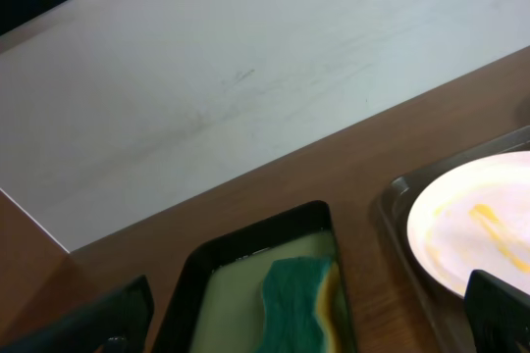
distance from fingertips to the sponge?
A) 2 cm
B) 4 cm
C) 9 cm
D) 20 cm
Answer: D
